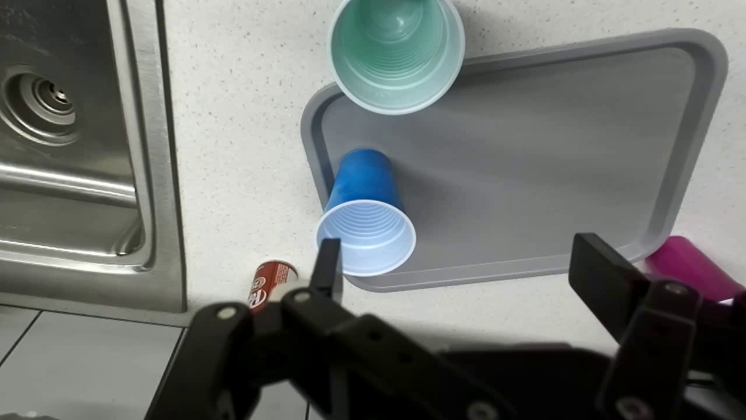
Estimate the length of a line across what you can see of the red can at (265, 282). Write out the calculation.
True size ~ 6.5 cm
Edge pixels: (249, 295), (290, 265)
Size in the image = sqrt((290 - 249)**2 + (295 - 265)**2) = 51 px
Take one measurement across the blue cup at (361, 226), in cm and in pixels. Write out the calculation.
True size ~ 11.7 cm
Edge pixels: (339, 167), (380, 274)
Size in the image = sqrt((380 - 339)**2 + (274 - 167)**2) = 115 px
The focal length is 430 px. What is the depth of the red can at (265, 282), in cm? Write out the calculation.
Distance from the camera = focal length * true size / size in the image = 430 * 6.5 / 51 = 54.8 cm
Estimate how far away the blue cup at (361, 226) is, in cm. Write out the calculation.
Distance from the camera = focal length * true size / size in the image = 430 * 11.7 / 115 = 43.7 cm
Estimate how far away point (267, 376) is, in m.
0.111
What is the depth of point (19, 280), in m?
0.587
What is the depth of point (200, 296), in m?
0.611
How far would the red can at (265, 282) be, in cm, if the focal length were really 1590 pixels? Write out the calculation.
Distance from the camera = focal length * true size / size in the image = 1590 * 6.5 / 51 = 202.6 cm
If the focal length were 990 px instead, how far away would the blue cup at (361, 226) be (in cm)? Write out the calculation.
Distance from the camera = focal length * true size / size in the image = 990 * 11.7 / 115 = 100.7 cm
